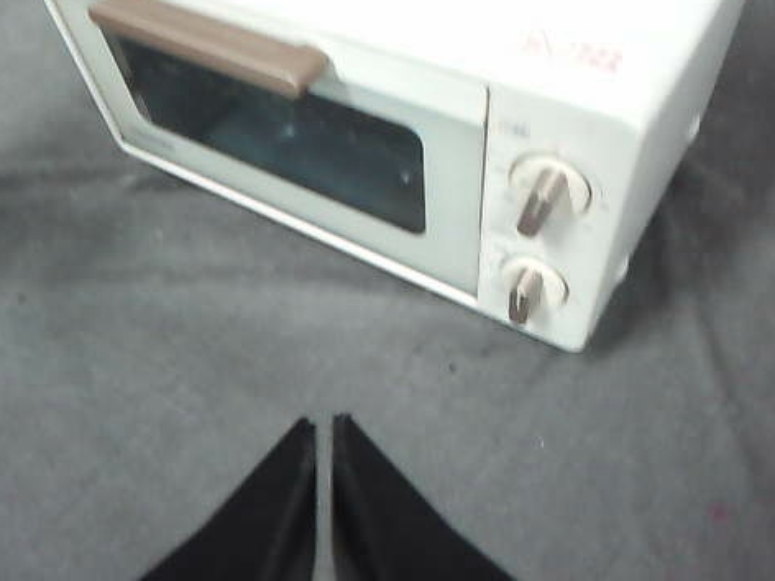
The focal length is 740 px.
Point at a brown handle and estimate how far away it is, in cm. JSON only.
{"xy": [283, 68], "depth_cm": 34.7}
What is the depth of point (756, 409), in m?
0.415
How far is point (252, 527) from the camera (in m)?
0.085
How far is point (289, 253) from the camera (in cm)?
52.3
